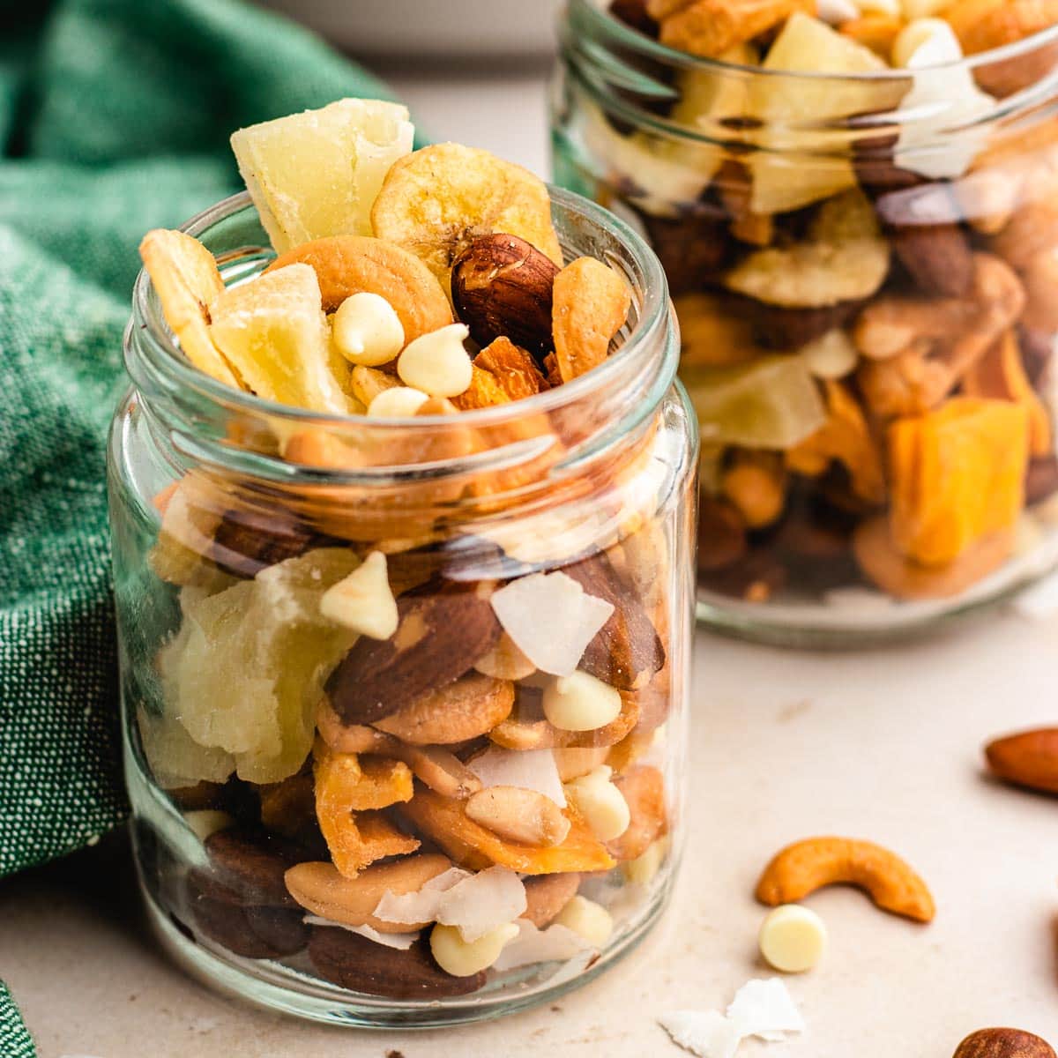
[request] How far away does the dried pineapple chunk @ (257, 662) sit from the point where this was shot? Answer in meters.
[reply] 0.299 m, roughly.
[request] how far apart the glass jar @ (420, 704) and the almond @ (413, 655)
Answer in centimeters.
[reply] I get 0.7 cm.
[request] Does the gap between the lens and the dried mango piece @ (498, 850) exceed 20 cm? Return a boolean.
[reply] True
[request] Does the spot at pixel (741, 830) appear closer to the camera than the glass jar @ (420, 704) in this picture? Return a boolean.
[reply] False
